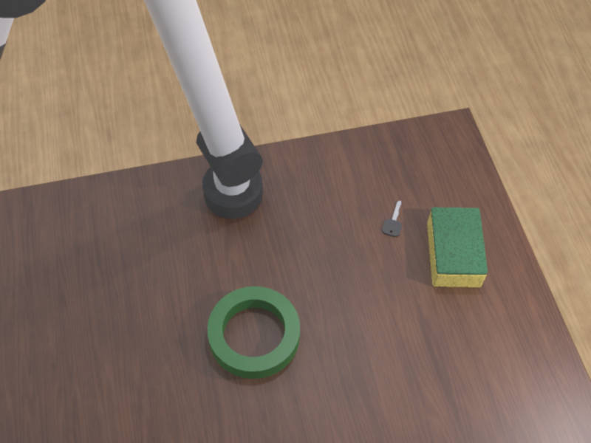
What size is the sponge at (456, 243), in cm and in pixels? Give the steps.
True size ~ 10.4 cm
Endpoints: (454, 207), (460, 286)
Size in the image = sqrt((460 - 454)**2 + (286 - 207)**2) = 79 px
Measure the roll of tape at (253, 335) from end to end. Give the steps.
True size ~ 11.4 cm
Endpoints: (253, 286), (253, 378)
Size in the image = 378 - 286 = 92 px
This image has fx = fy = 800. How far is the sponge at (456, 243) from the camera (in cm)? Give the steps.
Distance from the camera = focal length * true size / size in the image = 800 * 10.4 / 79 = 105.3 cm
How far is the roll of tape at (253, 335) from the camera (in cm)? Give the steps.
Distance from the camera = focal length * true size / size in the image = 800 * 11.4 / 92 = 99.1 cm
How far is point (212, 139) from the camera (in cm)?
94.7
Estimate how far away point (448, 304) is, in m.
1.01
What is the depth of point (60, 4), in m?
2.26
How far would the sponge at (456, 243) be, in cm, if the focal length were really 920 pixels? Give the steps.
Distance from the camera = focal length * true size / size in the image = 920 * 10.4 / 79 = 121.1 cm
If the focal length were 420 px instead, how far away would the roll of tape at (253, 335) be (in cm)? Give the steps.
Distance from the camera = focal length * true size / size in the image = 420 * 11.4 / 92 = 52.0 cm
